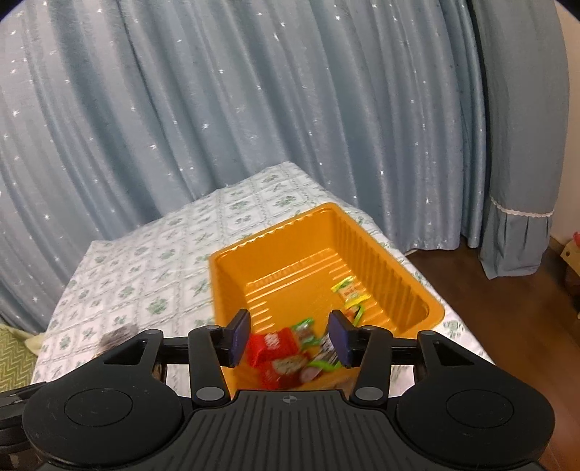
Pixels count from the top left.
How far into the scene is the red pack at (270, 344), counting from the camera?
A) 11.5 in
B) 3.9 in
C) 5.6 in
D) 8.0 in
A
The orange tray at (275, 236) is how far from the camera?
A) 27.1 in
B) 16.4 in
B
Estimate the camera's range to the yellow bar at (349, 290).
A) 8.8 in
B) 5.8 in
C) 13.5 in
C
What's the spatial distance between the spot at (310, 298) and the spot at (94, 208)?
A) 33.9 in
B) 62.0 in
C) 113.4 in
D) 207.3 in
A
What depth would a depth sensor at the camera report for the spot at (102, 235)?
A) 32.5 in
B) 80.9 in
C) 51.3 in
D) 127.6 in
A
